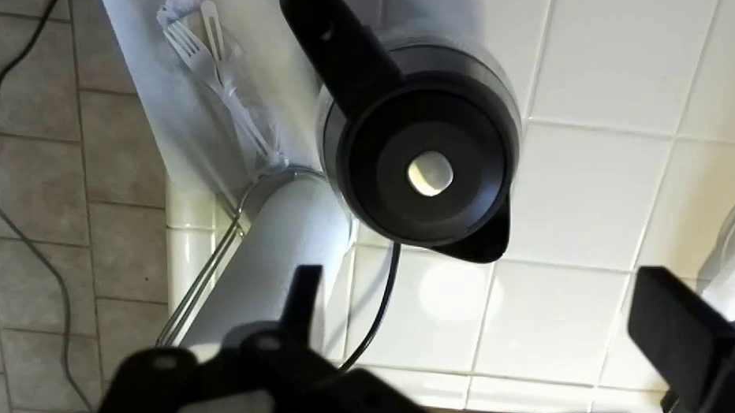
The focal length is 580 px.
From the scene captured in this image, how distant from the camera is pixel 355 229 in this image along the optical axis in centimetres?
61.8

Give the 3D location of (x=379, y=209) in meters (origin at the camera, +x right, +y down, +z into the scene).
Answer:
(0.008, 0.002, 0.357)

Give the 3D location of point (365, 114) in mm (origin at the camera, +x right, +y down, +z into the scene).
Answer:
(-1, -51, 325)

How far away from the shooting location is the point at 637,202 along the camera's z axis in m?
0.608

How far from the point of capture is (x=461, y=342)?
0.667 metres

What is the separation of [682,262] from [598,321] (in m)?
0.110

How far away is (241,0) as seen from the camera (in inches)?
21.38

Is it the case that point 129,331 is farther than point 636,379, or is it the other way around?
point 129,331

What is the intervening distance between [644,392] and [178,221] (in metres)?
0.578

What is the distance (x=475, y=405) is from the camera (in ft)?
2.280

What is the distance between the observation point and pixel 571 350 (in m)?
0.670

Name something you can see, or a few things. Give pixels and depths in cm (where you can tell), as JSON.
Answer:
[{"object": "roll", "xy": [277, 249], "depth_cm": 44.6}, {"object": "glass kettle", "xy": [430, 154]}]

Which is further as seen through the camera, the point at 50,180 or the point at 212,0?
the point at 50,180

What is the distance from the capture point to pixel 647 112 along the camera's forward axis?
22.57 inches

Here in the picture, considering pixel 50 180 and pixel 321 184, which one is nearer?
pixel 321 184

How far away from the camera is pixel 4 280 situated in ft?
5.589

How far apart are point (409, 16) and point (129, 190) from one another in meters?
1.262

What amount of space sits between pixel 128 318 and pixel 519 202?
4.810ft
